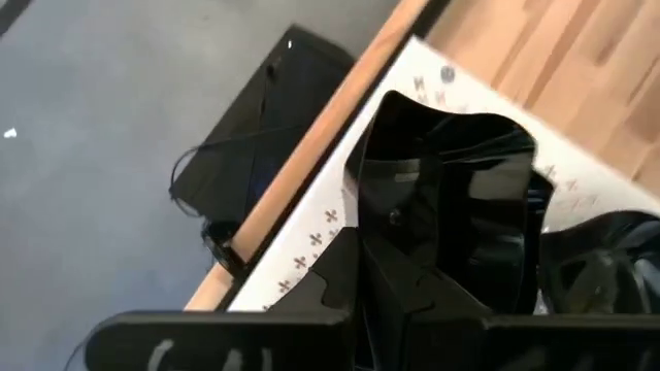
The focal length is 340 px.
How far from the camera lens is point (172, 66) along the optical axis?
48.26 inches

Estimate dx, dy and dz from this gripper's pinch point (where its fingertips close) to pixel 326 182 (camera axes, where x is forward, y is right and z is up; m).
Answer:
(0.085, -0.014, 0.022)

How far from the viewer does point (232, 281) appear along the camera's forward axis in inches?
12.47

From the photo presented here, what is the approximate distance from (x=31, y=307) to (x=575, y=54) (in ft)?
5.30

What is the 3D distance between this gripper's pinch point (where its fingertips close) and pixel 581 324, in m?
0.08

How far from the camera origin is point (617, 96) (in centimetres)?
36.9

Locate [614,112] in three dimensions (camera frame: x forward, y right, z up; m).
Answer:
(0.367, 0.313, 0.084)

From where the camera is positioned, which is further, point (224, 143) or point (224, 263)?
point (224, 143)

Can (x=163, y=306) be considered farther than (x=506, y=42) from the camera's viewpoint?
Yes

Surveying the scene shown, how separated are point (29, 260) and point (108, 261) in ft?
0.89

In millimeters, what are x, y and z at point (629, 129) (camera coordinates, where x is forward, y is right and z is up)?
(366, 330, 65)

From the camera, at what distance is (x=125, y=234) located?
1.17 metres

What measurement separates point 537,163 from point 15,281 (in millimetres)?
1572

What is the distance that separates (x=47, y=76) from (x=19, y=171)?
1.170 feet

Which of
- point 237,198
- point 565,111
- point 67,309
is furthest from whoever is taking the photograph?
point 67,309

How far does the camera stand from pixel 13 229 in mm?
1153

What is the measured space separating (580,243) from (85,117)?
1475mm

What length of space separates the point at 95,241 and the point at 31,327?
35.0 centimetres

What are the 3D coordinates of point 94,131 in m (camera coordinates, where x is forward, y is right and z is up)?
(1.192, -0.859, 0.206)

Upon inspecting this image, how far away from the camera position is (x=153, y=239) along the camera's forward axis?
1169 millimetres

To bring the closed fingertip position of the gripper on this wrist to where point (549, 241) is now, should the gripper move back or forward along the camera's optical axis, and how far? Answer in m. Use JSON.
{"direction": "forward", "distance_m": 0.066}

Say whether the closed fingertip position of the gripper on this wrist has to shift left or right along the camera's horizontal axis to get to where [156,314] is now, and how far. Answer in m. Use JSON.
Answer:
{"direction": "left", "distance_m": 0.028}

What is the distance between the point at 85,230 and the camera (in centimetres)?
116.2

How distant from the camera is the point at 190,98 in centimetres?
121.7

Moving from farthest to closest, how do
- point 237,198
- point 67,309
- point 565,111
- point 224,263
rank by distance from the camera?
point 67,309, point 237,198, point 565,111, point 224,263

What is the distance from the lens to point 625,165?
363 millimetres
